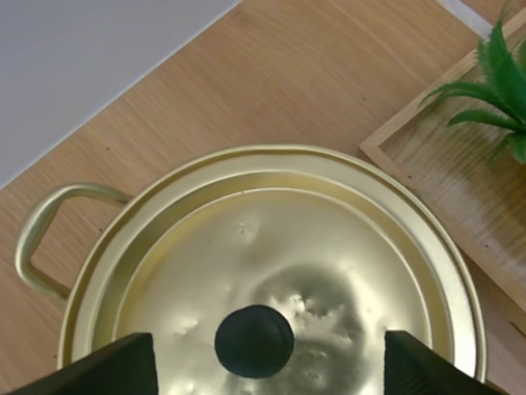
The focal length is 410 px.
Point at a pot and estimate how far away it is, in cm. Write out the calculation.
Pixel: (299, 231)
Opposite edges: (63, 322), (481, 322)
Span in the image = 481 - 63 = 418 px
Real span ≈ 16.9 cm
Distance = focal length · real span / span in the image = 410 · 16.9 / 418 = 16.6 cm
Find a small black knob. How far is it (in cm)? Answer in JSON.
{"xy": [254, 337], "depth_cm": 13.5}
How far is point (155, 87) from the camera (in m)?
0.275
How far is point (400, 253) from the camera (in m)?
0.168
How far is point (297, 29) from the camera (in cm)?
27.8
